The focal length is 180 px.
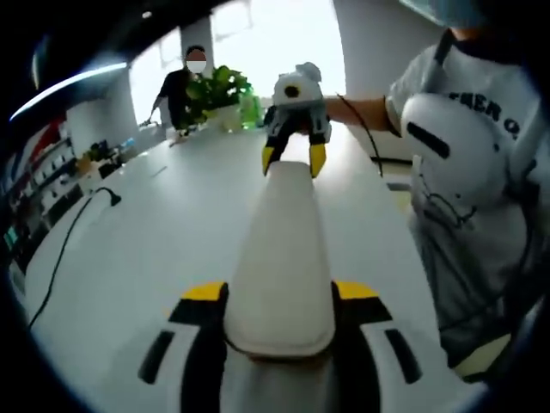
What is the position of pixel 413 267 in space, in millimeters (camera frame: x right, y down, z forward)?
(128, 60, 131)

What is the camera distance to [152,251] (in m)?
0.18

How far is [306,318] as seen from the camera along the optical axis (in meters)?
0.08

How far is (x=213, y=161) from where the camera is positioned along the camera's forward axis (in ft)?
1.42

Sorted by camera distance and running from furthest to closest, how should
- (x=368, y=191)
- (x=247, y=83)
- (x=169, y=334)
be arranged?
(x=247, y=83)
(x=368, y=191)
(x=169, y=334)

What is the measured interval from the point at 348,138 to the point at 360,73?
6.739 feet

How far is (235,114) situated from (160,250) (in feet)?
2.48

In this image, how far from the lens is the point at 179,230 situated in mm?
214

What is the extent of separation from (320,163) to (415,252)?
6.33 inches

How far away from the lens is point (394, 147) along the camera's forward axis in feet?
6.75

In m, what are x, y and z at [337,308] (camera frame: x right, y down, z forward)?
(0.031, 0.056, 0.083)

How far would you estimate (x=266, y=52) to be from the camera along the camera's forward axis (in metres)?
1.76

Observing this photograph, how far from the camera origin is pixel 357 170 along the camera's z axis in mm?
305

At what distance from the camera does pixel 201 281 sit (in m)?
0.15

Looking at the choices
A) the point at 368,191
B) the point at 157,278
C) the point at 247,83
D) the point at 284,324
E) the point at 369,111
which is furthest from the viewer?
the point at 247,83

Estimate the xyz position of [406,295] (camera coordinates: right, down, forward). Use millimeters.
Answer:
(107, 77, 110)

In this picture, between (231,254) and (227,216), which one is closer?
(231,254)

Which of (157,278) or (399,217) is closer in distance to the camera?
(157,278)

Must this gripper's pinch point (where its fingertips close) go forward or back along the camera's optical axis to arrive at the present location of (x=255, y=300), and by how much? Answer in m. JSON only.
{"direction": "back", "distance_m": 0.038}

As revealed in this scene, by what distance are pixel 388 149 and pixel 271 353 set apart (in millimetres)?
2661

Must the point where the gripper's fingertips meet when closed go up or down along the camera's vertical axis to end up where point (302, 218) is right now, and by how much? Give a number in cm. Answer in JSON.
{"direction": "up", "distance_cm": 3.9}

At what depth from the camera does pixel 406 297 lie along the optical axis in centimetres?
10.9

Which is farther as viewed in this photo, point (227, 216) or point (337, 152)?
point (337, 152)

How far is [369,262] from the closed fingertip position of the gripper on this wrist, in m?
0.09

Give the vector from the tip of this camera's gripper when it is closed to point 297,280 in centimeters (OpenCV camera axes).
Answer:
(1.2, -0.6, -2.6)

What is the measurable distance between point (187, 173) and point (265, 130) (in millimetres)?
415

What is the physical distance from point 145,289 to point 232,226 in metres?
0.13
